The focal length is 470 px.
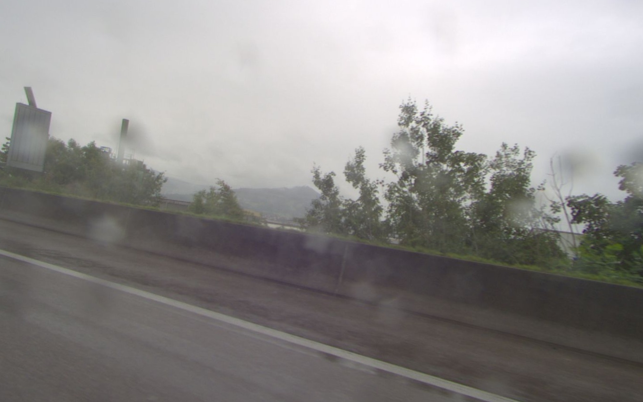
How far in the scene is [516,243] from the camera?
17.5 metres

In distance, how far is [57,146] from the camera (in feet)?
98.9

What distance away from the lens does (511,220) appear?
18498 millimetres

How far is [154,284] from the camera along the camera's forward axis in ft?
26.5

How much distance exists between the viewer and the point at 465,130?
51.2ft

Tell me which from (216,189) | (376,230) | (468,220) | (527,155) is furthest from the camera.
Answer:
(216,189)

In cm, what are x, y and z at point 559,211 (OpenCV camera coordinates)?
(659, 31, 1337)

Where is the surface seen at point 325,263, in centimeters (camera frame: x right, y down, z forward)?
(8, 133, 1016)

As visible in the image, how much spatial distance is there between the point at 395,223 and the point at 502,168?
514cm

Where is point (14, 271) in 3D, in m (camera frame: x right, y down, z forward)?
(-4.96, 1.09, 7.26)

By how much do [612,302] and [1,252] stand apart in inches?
446

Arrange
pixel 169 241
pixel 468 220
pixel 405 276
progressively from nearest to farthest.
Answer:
pixel 405 276 → pixel 169 241 → pixel 468 220

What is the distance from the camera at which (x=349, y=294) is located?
957cm

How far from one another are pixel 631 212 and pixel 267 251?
1340 cm

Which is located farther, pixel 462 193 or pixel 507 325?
pixel 462 193

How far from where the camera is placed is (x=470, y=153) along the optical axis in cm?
1882

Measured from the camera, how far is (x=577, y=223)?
57.7 feet

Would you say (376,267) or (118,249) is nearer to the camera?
(376,267)

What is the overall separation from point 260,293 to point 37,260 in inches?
169

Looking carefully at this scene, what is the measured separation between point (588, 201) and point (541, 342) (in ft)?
37.5

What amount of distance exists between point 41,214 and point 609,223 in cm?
1963

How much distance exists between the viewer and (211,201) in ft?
74.8
